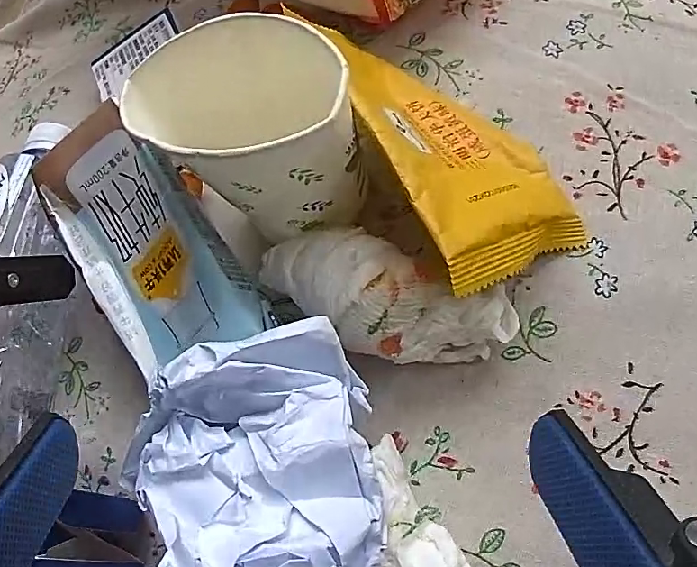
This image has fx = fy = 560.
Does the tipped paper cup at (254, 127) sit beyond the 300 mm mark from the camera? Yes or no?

No.

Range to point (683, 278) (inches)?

~6.9 in.

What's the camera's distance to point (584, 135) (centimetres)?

~20.4 cm.

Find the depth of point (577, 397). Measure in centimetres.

~17.6 cm.

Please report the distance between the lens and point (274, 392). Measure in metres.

~0.150 m.

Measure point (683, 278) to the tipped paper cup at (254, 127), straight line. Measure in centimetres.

~15.9 cm.

